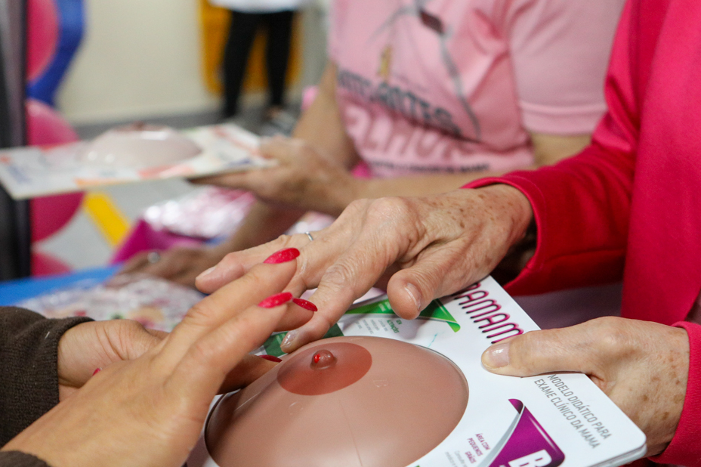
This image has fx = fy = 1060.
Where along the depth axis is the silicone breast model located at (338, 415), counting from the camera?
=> About 23.4 inches.
